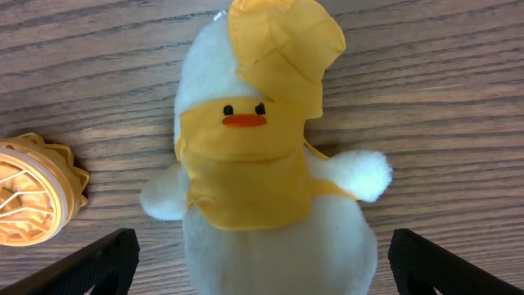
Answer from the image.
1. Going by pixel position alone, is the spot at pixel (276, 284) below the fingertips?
yes
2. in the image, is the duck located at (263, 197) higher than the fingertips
yes
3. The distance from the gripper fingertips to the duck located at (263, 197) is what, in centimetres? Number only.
2.7
